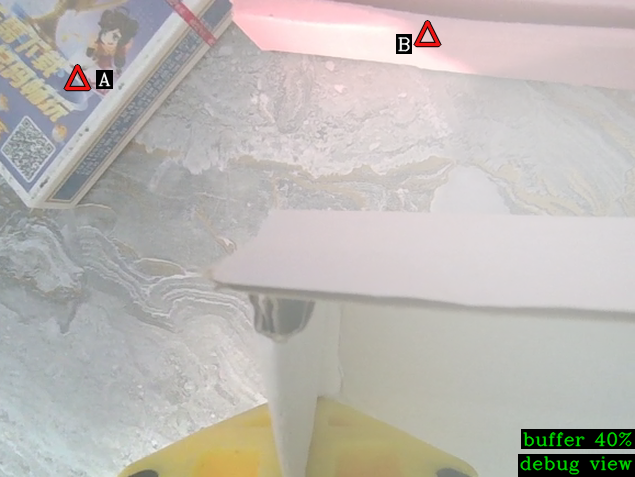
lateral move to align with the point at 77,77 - Left by 6.0cm
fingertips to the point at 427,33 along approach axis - 3.4cm
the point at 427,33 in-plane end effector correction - Right by 2.7cm / up by 7.7cm
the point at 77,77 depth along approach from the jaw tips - 5.8cm
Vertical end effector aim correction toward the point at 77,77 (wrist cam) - Up
